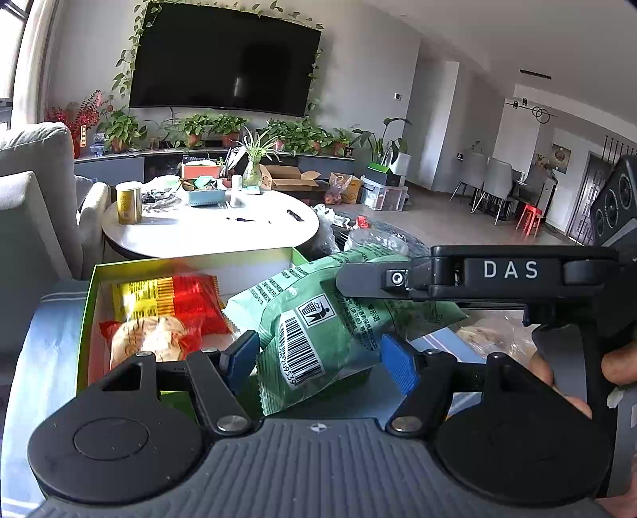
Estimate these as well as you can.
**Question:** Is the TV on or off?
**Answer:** The TV appears to be off, with a dark screen.

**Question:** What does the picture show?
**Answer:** A black gripper is by a green snack bag over a box of packaged snacks, in a living room with a wall-mounted TV, potted plants and a round white table.

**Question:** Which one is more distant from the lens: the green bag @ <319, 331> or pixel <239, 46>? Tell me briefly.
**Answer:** Farther: pixel <239, 46>

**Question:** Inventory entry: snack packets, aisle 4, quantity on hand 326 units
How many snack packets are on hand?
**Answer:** 326 units

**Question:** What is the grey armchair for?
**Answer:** Sitting on.

